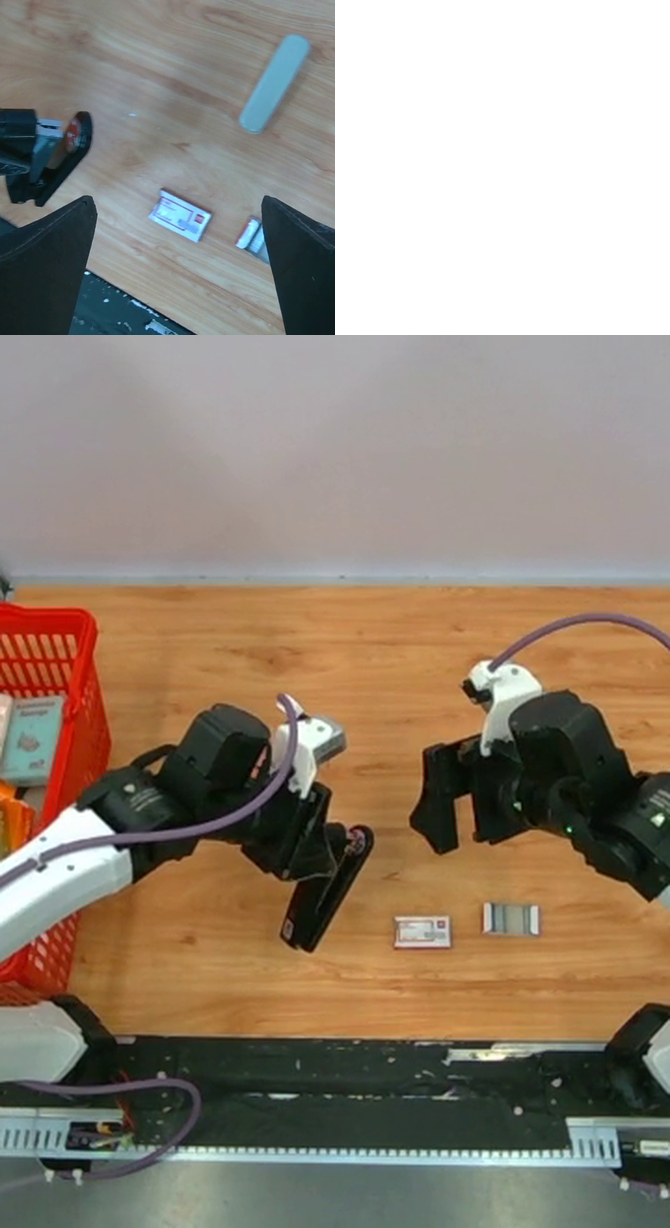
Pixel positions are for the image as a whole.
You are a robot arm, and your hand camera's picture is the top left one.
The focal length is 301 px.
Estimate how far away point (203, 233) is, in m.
0.364
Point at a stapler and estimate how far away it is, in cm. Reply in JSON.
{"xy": [47, 149], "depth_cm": 22.3}
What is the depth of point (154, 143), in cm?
37.5
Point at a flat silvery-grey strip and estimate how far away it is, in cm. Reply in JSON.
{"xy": [273, 83], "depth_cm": 30.0}
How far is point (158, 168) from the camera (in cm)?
37.4
